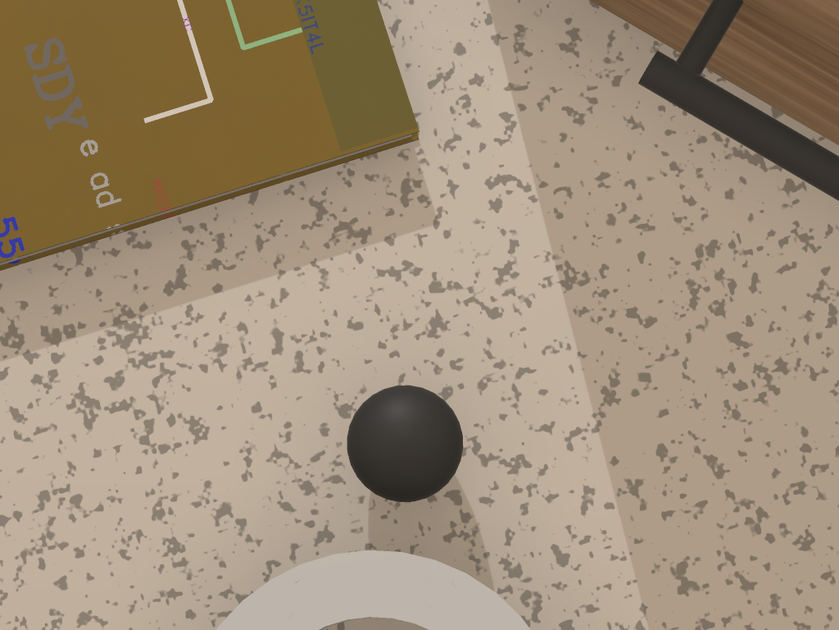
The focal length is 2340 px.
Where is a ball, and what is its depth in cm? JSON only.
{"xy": [405, 443], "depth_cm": 70.1}
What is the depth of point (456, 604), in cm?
68.3
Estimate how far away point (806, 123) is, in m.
0.740
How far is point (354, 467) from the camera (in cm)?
71.3
